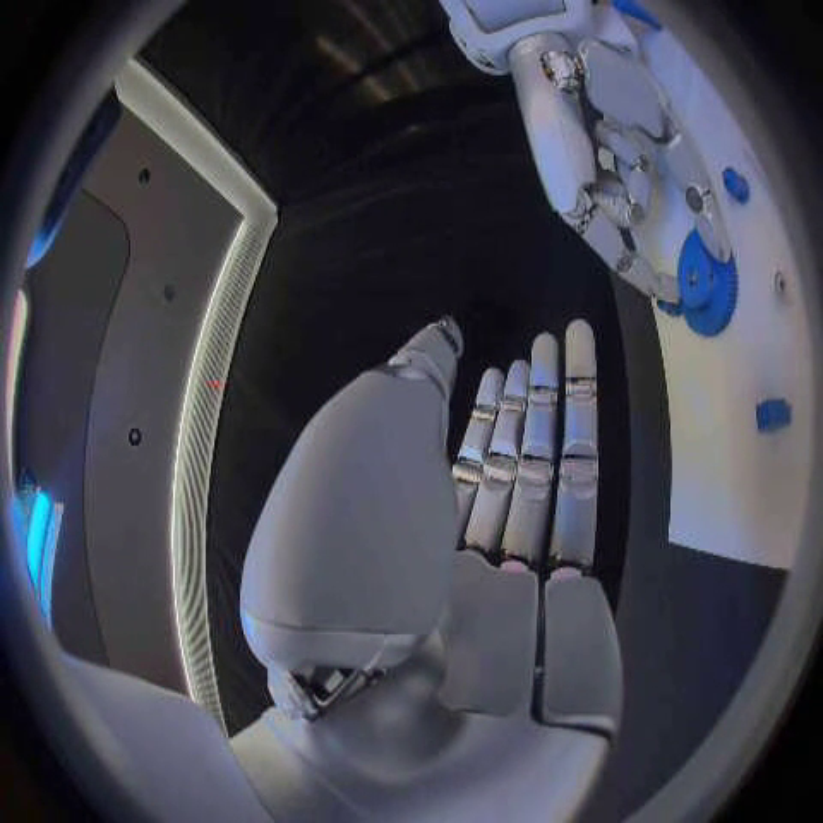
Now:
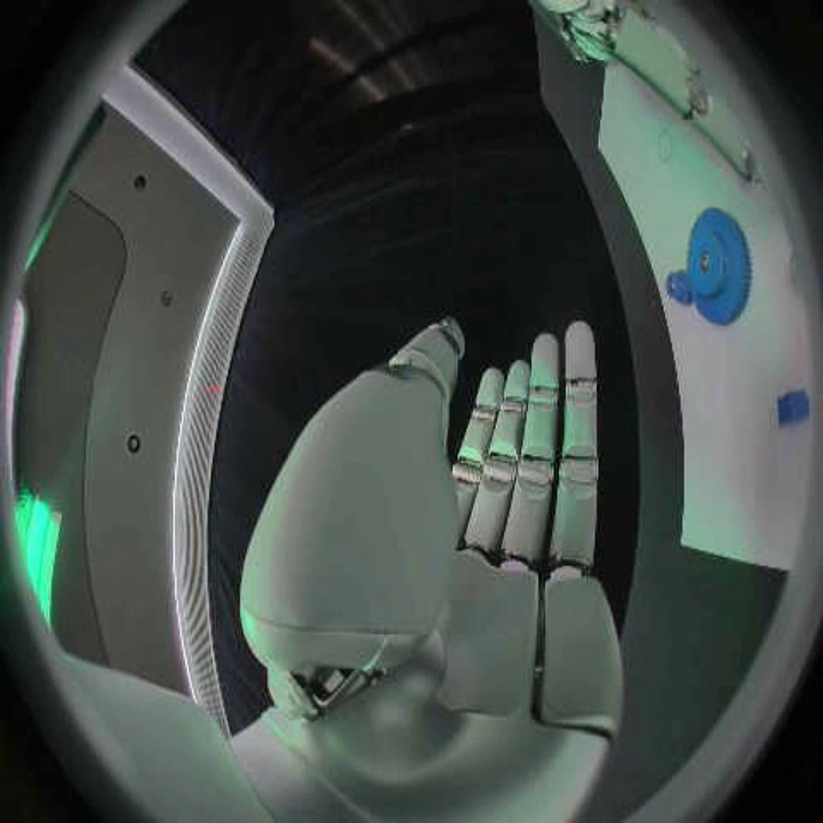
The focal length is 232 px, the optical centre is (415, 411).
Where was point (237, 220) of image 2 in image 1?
[240, 216]
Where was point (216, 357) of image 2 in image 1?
[218, 353]
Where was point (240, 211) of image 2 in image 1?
[244, 208]
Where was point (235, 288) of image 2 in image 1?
[237, 286]
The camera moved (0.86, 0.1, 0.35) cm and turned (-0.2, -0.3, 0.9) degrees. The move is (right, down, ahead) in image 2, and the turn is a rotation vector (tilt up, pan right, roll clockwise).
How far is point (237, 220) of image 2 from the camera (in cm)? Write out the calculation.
In image 1: (240, 216)
Lens distortion: too large to triangulate
Depth by eye ≈ 86.0 cm
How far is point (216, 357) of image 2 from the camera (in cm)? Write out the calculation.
In image 1: (218, 353)
Lens distortion: too large to triangulate
Depth by eye ≈ 80.7 cm
